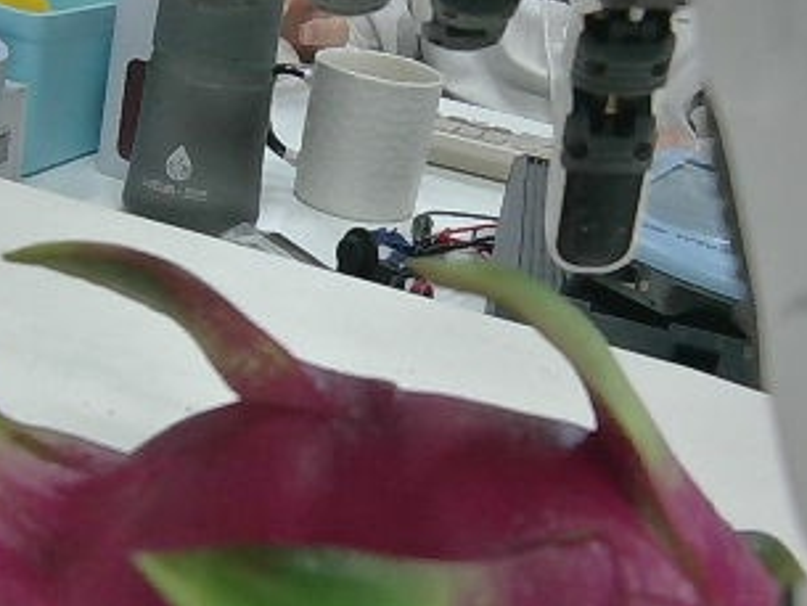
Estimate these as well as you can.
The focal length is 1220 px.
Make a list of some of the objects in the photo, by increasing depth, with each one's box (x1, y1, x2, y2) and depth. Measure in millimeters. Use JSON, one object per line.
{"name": "white textured mug", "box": [294, 48, 442, 222], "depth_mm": 760}
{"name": "white keyboard", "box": [429, 114, 553, 183], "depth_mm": 928}

